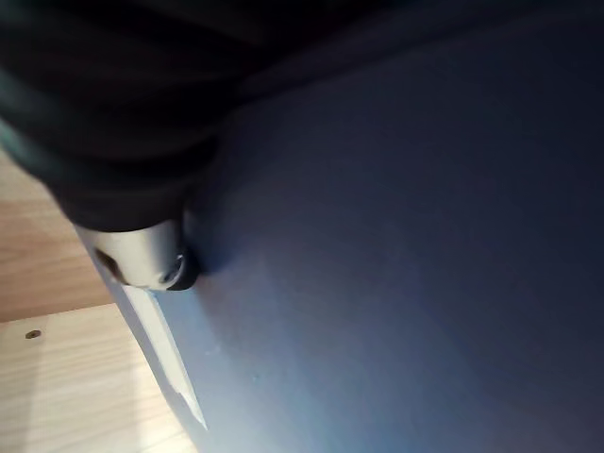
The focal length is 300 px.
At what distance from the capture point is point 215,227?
0.101 metres

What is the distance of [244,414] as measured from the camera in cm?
16.1

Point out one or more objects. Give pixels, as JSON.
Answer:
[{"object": "folder", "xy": [406, 284]}]

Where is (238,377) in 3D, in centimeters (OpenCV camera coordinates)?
(-2.3, 6.4, 13.9)

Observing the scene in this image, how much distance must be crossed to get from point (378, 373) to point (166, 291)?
0.095m

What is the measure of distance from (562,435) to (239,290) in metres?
0.100

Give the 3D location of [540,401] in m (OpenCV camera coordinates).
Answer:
(0.058, 0.037, 0.068)

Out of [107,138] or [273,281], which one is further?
[273,281]

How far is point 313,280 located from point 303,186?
2.6 cm

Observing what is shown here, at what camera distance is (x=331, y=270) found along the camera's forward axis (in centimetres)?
7.5

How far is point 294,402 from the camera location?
0.398 ft

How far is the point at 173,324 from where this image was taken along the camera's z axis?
0.543 ft

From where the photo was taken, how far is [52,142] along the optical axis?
0.222 ft

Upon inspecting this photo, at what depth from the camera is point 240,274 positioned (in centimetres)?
10.4

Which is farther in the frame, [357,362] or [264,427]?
[264,427]

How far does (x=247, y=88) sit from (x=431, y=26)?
3.8 centimetres

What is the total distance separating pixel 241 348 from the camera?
0.126m

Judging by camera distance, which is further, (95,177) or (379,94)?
(95,177)
